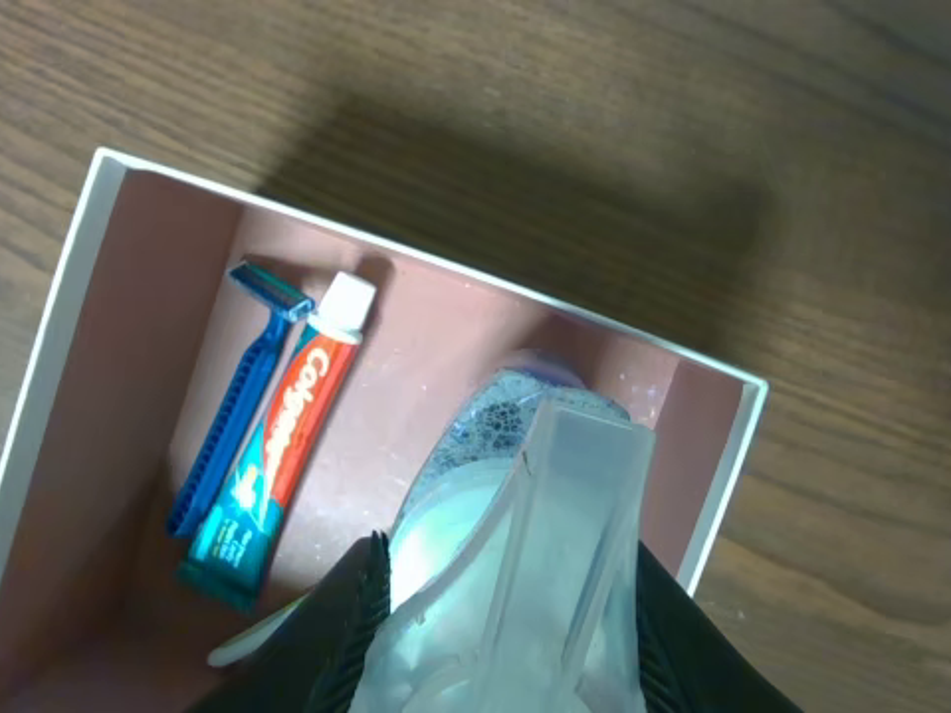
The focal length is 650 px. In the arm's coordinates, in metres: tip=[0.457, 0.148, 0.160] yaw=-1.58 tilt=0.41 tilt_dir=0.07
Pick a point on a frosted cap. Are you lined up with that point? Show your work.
Frosted cap: at (349, 296)
Where the gripper would land: (497, 589)
Gap right in the image ~ -0.062 m
Gap up in the image ~ 0.052 m
Image right, in the arm's axes = (cos(yaw), sin(yaw)) = (cos(-1.58), sin(-1.58)) = (-0.009, -1.000)
Image up, in the arm's axes = (-sin(yaw), cos(yaw)) = (1.000, -0.009)
Move = gap right * image right + gap up * image up = -0.062 * (-0.009, -1.000) + 0.052 * (1.000, -0.009) = (0.053, 0.062) m
Goal = tip + move = (0.457, 0.148) + (0.053, 0.062) = (0.510, 0.210) m
Length of the move = sqrt(0.053**2 + 0.062**2) = 0.082 m
Lined up (within 0.02 m)? 0.082 >= 0.02, so no
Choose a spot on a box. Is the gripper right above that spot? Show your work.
Box: at (84, 634)
Where the gripper would land: (497, 589)
Gap right in the image ~ -0.162 m
Gap up in the image ~ -0.076 m
Image right, in the arm's axes = (cos(yaw), sin(yaw)) = (cos(-1.58), sin(-1.58)) = (-0.009, -1.000)
Image up, in the arm's axes = (-sin(yaw), cos(yaw)) = (1.000, -0.009)
Move = gap right * image right + gap up * image up = -0.162 * (-0.009, -1.000) + (-0.076) * (1.000, -0.009) = (-0.075, 0.163) m
Goal = tip + move = (0.457, 0.148) + (-0.075, 0.163) = (0.382, 0.311) m
Length of the move = sqrt((-0.075)**2 + 0.163**2) = 0.179 m
Lined up (within 0.02 m)? 0.179 >= 0.02, so no
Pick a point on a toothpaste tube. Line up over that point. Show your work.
Toothpaste tube: at (224, 563)
Where the gripper would land: (497, 589)
Gap right in the image ~ -0.116 m
Gap up in the image ~ -0.054 m, ignoring height (the point only appears above the landing spot because of the viewpoint)
Image right, in the arm's axes = (cos(yaw), sin(yaw)) = (cos(-1.58), sin(-1.58)) = (-0.009, -1.000)
Image up, in the arm's axes = (-sin(yaw), cos(yaw)) = (1.000, -0.009)
Move = gap right * image right + gap up * image up = -0.116 * (-0.009, -1.000) + (-0.054) * (1.000, -0.009) = (-0.053, 0.116) m
Goal = tip + move = (0.457, 0.148) + (-0.053, 0.116) = (0.404, 0.264) m
Length of the move = sqrt((-0.053)**2 + 0.116**2) = 0.128 m
Lined up to begin with (within 0.02 m)? 0.128 >= 0.02, so no
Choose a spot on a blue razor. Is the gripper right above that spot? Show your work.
Blue razor: at (292, 305)
Where the gripper would land: (497, 589)
Gap right in the image ~ -0.082 m
Gap up in the image ~ 0.048 m
Image right, in the arm's axes = (cos(yaw), sin(yaw)) = (cos(-1.58), sin(-1.58)) = (-0.009, -1.000)
Image up, in the arm's axes = (-sin(yaw), cos(yaw)) = (1.000, -0.009)
Move = gap right * image right + gap up * image up = -0.082 * (-0.009, -1.000) + 0.048 * (1.000, -0.009) = (0.049, 0.082) m
Goal = tip + move = (0.457, 0.148) + (0.049, 0.082) = (0.506, 0.230) m
Length of the move = sqrt(0.049**2 + 0.082**2) = 0.096 m
Lined up (within 0.02 m)? 0.096 >= 0.02, so no
